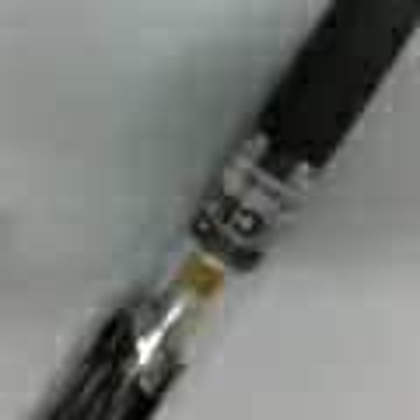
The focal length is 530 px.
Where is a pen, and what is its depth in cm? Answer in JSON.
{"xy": [127, 369], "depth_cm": 8.3}
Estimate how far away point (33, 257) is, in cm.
8.6
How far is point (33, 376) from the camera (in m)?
0.094
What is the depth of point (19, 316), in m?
0.090
